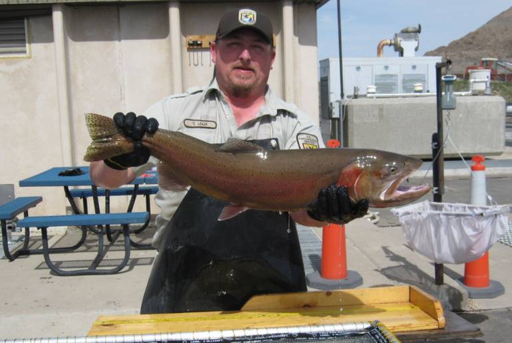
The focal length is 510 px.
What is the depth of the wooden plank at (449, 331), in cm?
221.3
